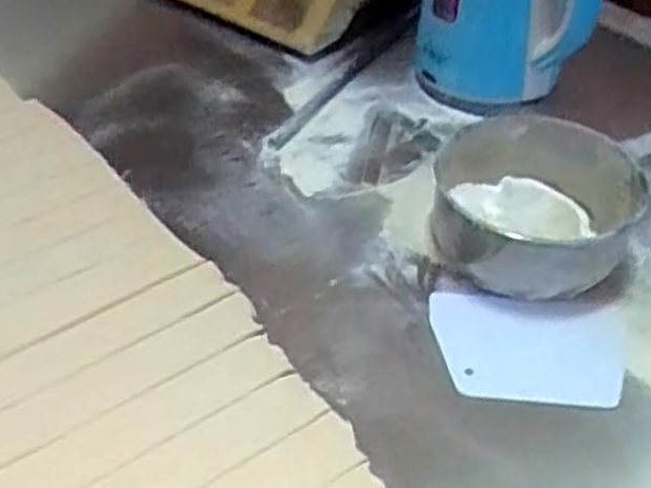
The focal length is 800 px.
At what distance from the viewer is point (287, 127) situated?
2.731ft

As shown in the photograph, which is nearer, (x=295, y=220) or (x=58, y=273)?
(x=58, y=273)

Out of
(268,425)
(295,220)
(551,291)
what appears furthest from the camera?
(295,220)

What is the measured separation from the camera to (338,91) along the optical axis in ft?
2.99

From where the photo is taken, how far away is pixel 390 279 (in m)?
0.68

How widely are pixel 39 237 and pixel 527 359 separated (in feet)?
1.38

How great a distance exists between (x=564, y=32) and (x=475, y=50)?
9.8 cm

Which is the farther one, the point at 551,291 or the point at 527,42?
the point at 527,42

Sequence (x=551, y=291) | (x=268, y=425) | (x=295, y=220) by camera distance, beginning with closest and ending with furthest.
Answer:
(x=268, y=425)
(x=551, y=291)
(x=295, y=220)

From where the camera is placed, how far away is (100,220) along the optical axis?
71.3 centimetres

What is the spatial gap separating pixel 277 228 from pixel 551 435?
0.30 meters

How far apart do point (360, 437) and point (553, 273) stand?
0.648ft

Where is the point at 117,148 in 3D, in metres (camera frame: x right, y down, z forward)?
(-0.209, -0.096, 0.802)

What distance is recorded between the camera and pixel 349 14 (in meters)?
0.95

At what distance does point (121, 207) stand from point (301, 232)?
16.9 cm

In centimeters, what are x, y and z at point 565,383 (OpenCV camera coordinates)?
(17.7, 10.3, 59.8)

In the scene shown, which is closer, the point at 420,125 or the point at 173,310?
the point at 173,310

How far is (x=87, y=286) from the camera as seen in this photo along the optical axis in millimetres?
651

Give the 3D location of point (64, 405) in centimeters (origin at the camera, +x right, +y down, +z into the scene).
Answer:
(-19.0, 11.7, 58.0)

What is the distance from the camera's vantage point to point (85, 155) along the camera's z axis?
79.0 cm

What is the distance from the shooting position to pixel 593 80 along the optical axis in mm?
1024

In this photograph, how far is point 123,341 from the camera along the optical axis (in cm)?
61.9

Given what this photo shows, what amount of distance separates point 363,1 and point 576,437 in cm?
59.1
